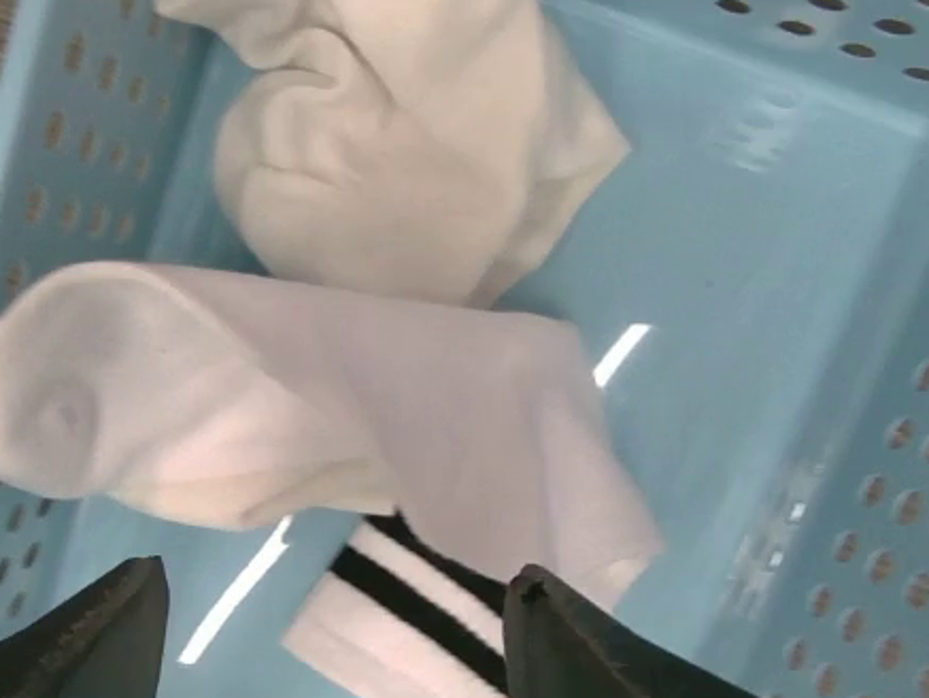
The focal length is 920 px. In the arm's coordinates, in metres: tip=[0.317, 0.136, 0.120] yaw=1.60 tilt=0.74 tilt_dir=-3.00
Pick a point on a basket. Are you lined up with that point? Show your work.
Basket: at (898, 264)
Where the gripper would land if it went straight down: (365, 497)
Error right in the picture ~ 0.132 m
Error up in the picture ~ 0.058 m
Picture right, in the arm's axes = (cos(yaw), sin(yaw)) = (cos(1.60), sin(1.60)) = (-0.029, 1.000)
Picture up, in the arm's axes = (-sin(yaw), cos(yaw)) = (-1.000, -0.029)
Move = error right * picture right + error up * picture up = 0.132 * (-0.029, 1.000) + 0.058 * (-1.000, -0.029) = (-0.062, 0.130) m
New position = tip + move = (0.317, 0.136) + (-0.062, 0.130) = (0.255, 0.266) m
Distance to move = sqrt((-0.062)**2 + 0.130**2) = 0.144 m
Lined up (within 0.02 m)? 0.144 >= 0.02, so no
